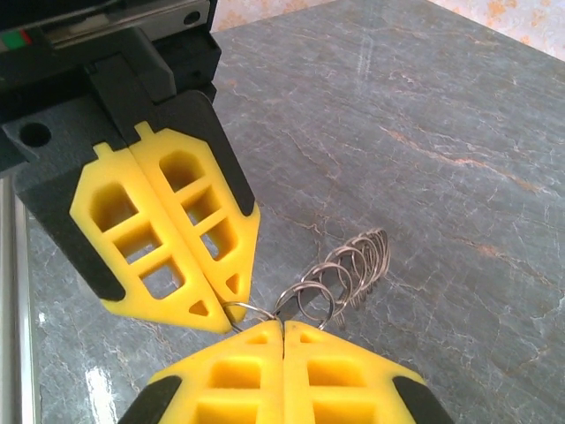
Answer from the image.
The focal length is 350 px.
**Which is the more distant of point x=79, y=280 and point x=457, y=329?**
point x=79, y=280

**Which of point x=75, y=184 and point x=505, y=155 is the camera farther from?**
point x=505, y=155

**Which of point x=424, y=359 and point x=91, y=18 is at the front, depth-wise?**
point x=91, y=18

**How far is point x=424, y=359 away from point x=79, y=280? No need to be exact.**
0.28 m

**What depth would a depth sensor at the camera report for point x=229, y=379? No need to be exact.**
0.07 m

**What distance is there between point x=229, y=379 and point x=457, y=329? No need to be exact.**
0.23 m

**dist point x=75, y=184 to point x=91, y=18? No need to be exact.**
0.05 m

